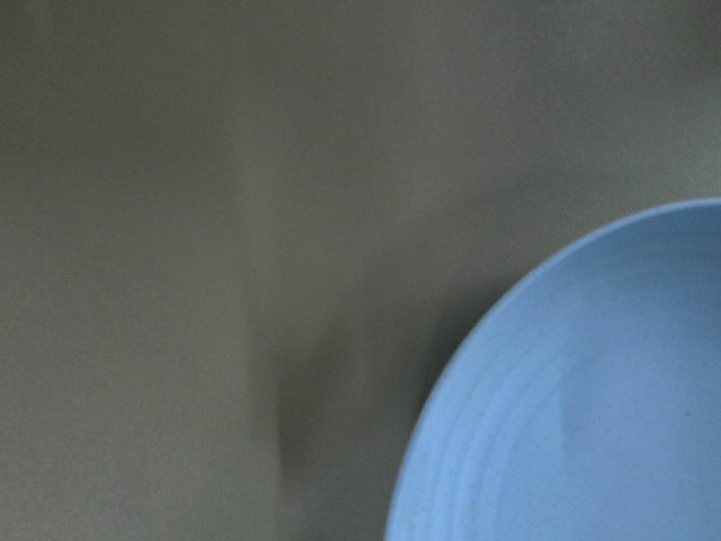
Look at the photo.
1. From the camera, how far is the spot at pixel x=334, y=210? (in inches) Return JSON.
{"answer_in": 6.9}
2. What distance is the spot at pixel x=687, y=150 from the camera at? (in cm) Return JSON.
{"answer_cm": 19.6}
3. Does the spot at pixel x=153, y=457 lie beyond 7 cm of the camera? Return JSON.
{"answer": true}
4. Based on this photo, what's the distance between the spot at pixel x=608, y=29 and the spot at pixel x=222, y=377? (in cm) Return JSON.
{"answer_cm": 18.4}
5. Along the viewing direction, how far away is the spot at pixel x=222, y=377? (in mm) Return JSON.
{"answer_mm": 170}
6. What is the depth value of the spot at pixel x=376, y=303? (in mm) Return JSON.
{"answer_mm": 178}
